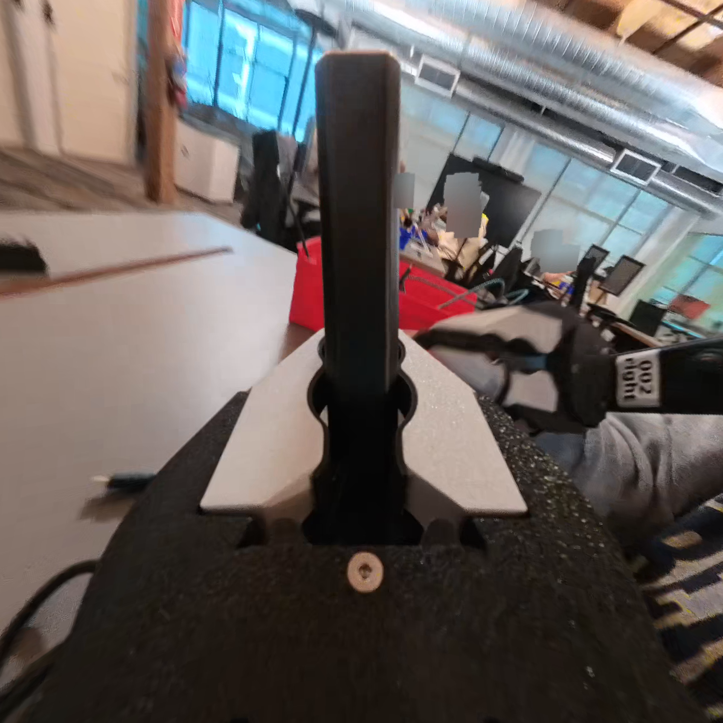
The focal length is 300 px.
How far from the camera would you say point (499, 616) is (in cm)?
4.5

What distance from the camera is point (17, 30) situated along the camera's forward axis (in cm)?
258.7

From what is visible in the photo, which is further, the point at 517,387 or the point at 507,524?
the point at 517,387

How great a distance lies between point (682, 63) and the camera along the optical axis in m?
3.617

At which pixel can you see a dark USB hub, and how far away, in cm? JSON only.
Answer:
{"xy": [358, 203], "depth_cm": 8.2}

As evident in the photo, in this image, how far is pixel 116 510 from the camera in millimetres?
166

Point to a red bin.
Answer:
(422, 301)

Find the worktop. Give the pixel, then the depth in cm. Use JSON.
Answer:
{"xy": [137, 352], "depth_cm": 27.0}

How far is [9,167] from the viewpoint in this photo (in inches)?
95.59

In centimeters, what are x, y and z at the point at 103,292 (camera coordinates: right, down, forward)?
(-27.5, -7.4, 32.4)

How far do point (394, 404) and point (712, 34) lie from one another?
229.38 inches

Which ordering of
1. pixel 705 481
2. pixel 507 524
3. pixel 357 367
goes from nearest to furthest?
pixel 507 524 < pixel 357 367 < pixel 705 481

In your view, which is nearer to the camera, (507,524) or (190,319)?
(507,524)

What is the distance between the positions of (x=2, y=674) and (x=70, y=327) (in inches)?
9.59

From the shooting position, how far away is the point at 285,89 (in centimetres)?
438.1

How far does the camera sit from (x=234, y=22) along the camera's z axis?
13.365 feet

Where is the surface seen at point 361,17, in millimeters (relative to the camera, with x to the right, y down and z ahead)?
(3, -4680, 4131)

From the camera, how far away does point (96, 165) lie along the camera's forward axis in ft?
11.162

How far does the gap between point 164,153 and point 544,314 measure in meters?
3.847

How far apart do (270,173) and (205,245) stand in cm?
164.3
